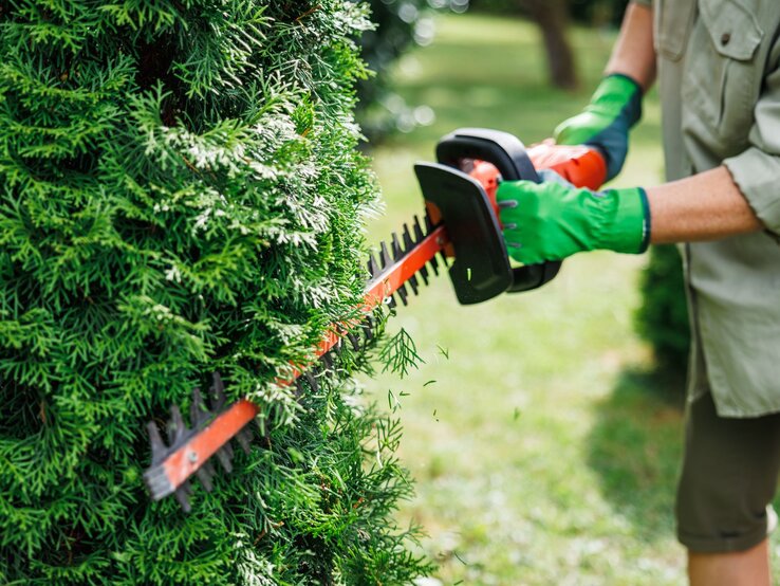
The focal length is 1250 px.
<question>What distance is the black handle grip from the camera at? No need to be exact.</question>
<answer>1.5 m, roughly.</answer>
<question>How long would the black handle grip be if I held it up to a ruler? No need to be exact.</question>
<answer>0.2 m.</answer>
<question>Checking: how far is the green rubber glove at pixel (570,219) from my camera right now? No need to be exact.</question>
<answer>Roughly 1.5 m from the viewpoint.</answer>
